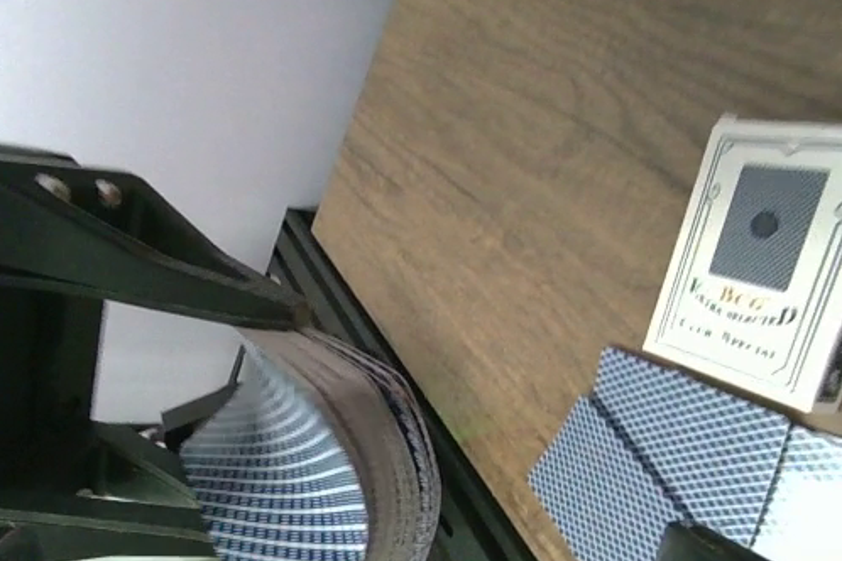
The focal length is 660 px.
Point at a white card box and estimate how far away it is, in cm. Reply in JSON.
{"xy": [768, 305], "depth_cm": 22.0}
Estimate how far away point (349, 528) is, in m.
0.112
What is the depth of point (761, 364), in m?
0.221
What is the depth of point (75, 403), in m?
0.190
